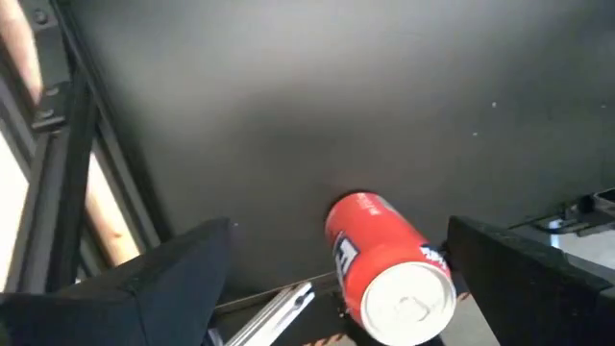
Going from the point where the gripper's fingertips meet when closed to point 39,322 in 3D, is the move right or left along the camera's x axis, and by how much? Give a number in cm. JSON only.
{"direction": "left", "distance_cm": 4.4}

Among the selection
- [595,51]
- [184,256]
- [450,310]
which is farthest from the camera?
[595,51]

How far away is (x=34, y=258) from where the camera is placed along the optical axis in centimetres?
14.6

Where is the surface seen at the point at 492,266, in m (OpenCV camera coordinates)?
(0.048, 0.024, 0.081)

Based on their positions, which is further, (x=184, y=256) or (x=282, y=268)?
(x=282, y=268)

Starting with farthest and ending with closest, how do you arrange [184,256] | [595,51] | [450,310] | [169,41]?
[595,51] → [169,41] → [450,310] → [184,256]

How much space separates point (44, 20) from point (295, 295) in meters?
0.28

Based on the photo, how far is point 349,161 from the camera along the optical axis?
0.904 feet

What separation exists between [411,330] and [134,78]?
26.3 centimetres

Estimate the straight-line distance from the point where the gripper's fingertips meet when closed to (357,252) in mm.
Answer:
87

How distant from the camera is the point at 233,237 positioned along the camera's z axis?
0.28 m

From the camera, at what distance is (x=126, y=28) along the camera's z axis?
0.765 ft

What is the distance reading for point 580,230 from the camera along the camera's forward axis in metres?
0.29

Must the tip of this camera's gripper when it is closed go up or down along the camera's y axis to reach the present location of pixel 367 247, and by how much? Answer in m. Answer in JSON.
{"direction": "down", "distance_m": 0.023}

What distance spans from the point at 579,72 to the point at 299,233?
0.29 metres

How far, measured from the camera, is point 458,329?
1.071 ft

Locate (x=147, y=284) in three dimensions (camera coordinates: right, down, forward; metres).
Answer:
(-0.032, 0.021, 0.061)

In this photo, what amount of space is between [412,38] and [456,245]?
0.21 meters

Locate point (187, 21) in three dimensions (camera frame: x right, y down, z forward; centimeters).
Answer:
(-9.4, -11.8, 23.6)

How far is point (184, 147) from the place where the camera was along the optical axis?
0.26 m

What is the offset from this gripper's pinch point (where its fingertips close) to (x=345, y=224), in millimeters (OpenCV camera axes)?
(16, 17, 123)

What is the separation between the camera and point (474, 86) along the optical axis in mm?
269

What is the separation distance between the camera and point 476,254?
3.44 inches

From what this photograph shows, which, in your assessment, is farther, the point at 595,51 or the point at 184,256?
the point at 595,51

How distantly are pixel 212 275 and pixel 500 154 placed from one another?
0.944ft

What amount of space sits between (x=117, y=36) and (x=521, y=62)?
332 mm
